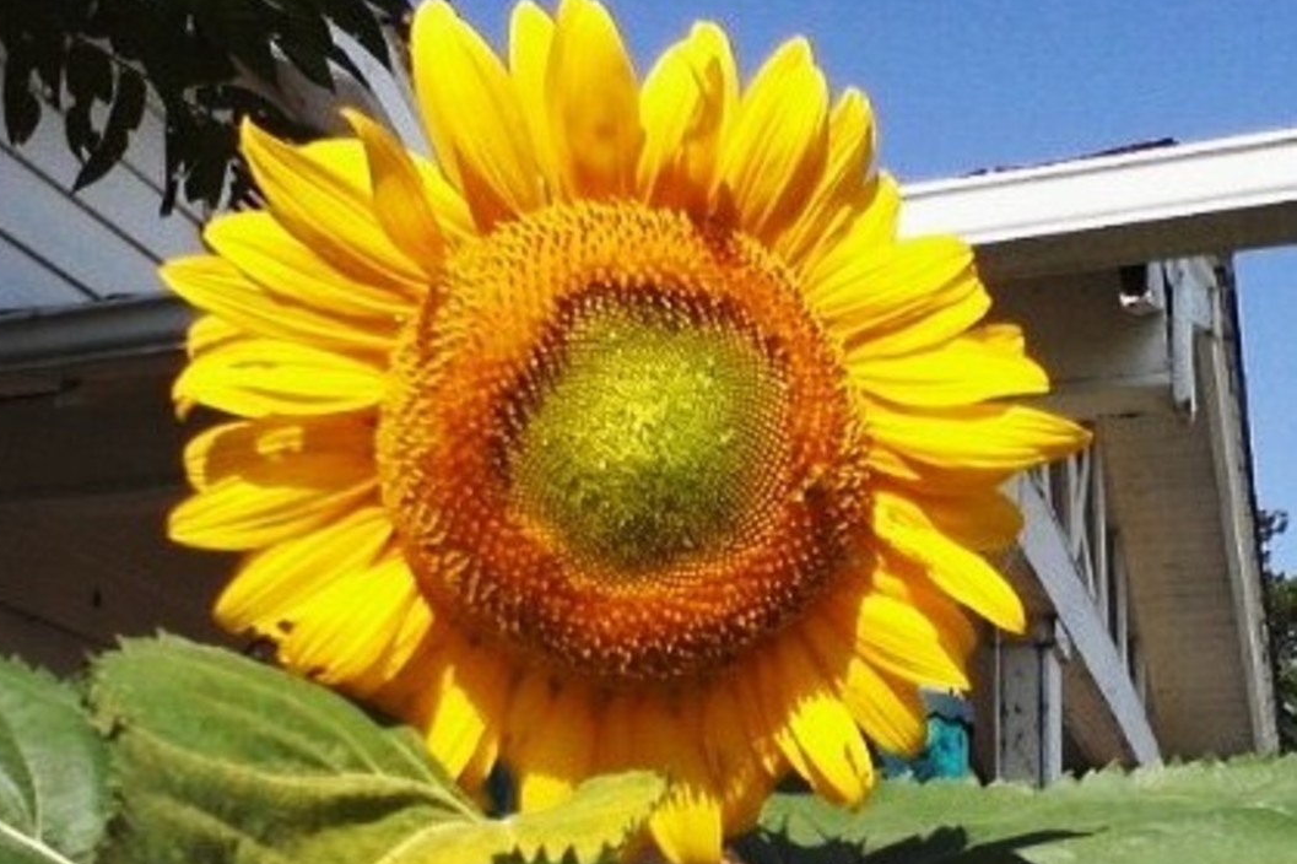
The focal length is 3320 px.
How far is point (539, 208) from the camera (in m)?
0.978
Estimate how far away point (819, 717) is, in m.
0.984
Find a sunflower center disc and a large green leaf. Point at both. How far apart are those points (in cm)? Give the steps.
Sunflower center disc: pixel (620, 446), depth ~ 94.5 cm
Large green leaf: pixel (304, 838), depth ~ 83.6 cm
Gap in the image plane ~ 13.3 cm
Depth gap = 94.5 - 83.6 = 10.9 cm
Straight-line distance = sqrt(gap in the image plane**2 + depth gap**2) = sqrt(13.3**2 + 10.9**2) = 17.2 cm
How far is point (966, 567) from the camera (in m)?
1.003
